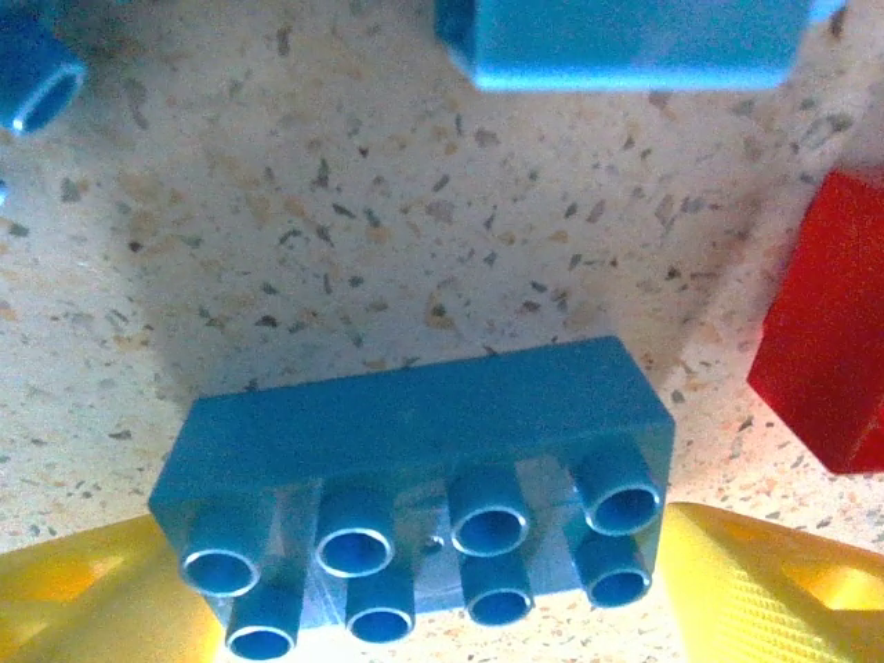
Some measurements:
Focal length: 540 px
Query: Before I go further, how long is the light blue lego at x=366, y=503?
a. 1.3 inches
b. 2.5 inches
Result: b.
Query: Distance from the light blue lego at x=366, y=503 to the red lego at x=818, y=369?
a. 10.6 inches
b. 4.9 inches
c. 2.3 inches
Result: c.
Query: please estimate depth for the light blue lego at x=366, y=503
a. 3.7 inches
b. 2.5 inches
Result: b.
